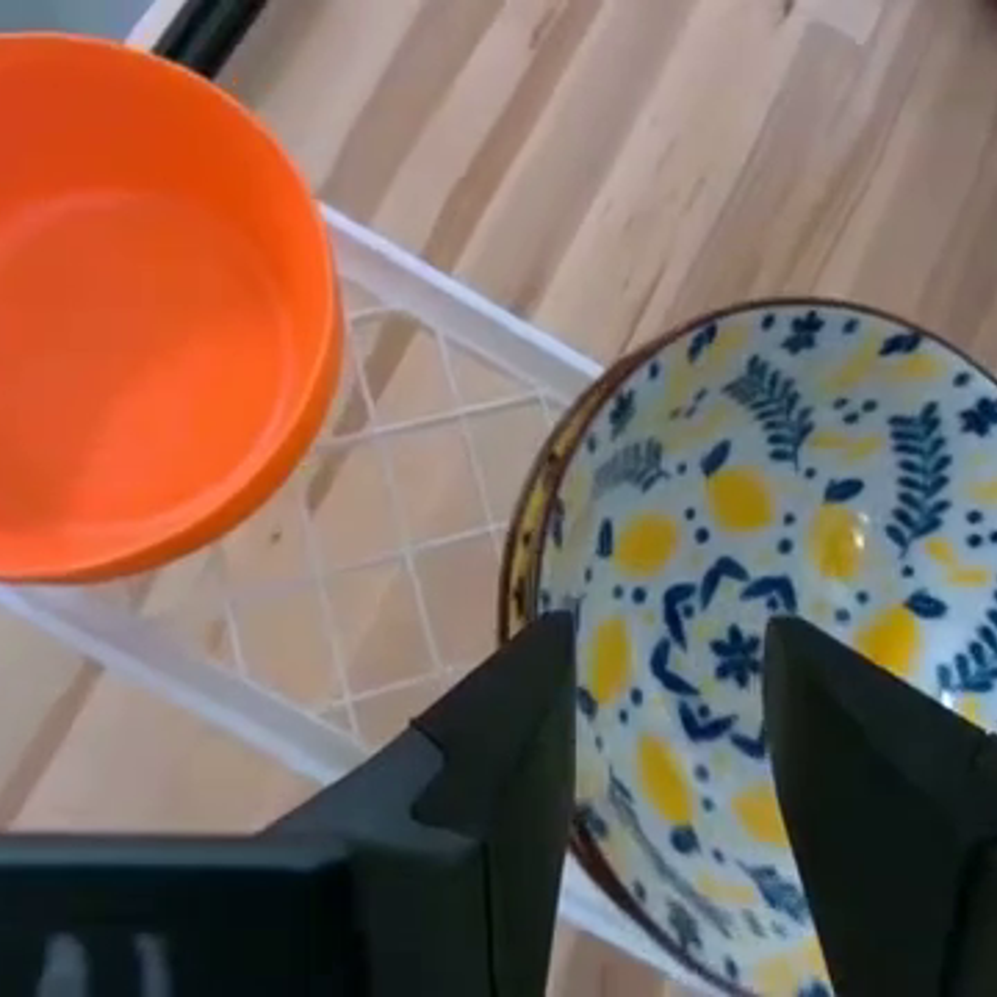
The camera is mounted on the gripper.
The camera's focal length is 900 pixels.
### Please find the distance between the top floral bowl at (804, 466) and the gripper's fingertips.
95 mm

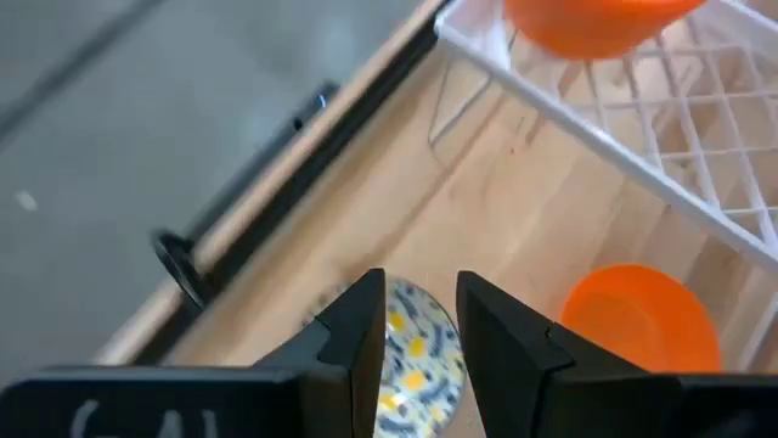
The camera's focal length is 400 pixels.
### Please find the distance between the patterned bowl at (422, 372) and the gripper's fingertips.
237 mm

